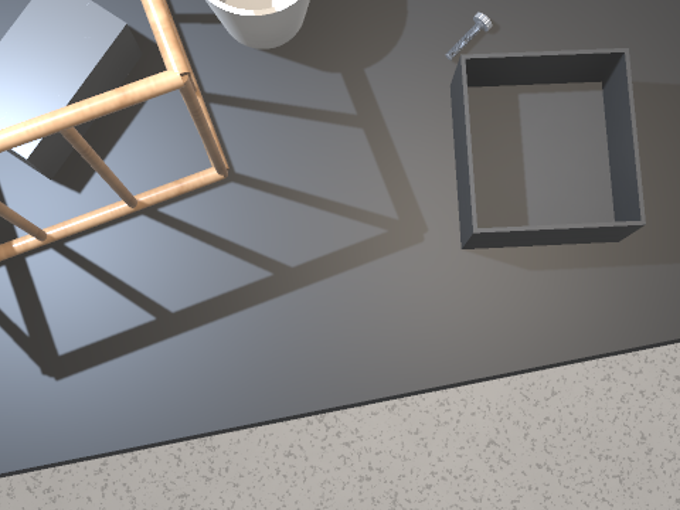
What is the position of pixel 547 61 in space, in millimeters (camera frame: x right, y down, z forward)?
(114, -106, 609)

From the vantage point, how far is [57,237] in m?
0.630

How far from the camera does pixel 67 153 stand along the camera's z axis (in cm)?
64.1

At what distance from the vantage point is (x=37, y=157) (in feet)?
1.986

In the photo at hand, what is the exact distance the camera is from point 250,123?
649mm

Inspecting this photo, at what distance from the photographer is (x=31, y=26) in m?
0.604

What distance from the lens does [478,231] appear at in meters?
0.584

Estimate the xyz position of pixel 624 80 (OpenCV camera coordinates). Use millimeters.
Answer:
(155, -95, 604)

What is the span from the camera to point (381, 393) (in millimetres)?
627

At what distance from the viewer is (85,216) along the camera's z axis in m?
0.631

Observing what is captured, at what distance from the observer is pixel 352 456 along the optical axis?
1282 millimetres
